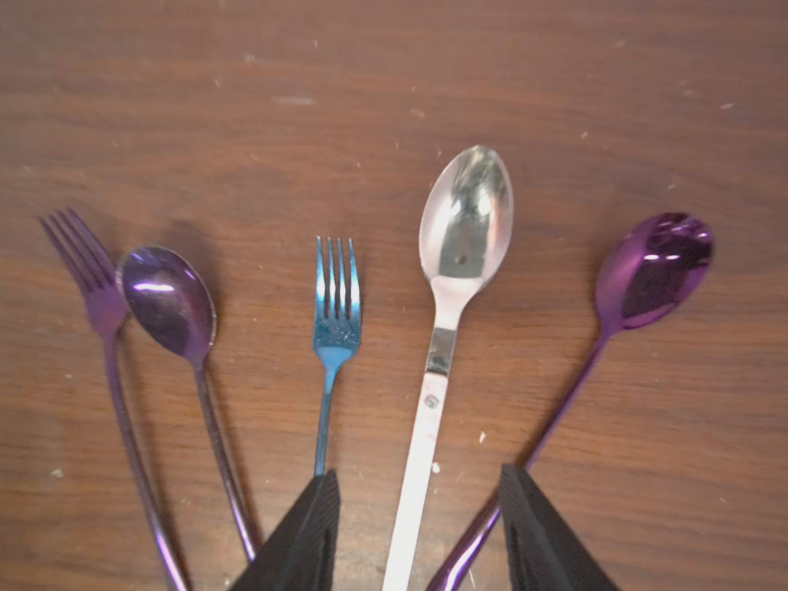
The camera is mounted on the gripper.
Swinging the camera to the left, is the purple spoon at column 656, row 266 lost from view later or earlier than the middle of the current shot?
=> earlier
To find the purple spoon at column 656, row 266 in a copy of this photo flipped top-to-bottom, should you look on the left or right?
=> right
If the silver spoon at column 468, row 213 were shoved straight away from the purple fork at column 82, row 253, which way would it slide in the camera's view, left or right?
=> right
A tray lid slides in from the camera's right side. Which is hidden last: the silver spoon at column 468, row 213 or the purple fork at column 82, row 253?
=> the purple fork
